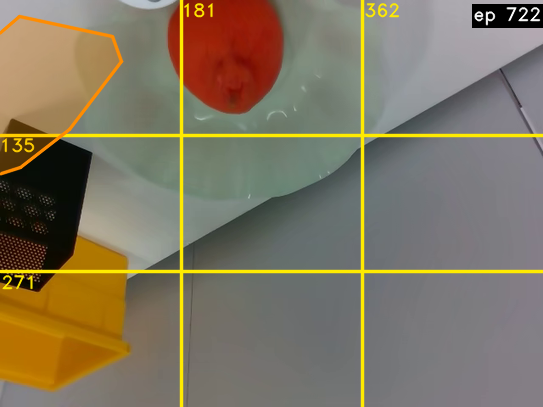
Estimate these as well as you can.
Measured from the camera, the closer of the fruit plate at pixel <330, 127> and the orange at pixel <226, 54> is the orange.
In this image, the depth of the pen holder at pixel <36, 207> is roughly 39.8 cm.
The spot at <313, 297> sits 48.5 cm from the camera.
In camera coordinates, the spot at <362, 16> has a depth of 33.7 cm.
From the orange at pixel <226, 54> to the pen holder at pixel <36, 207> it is 19.4 cm.
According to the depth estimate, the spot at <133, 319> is 65.6 cm from the camera.
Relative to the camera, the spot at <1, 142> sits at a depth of 41.7 cm.
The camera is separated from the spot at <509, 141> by 42.8 cm.
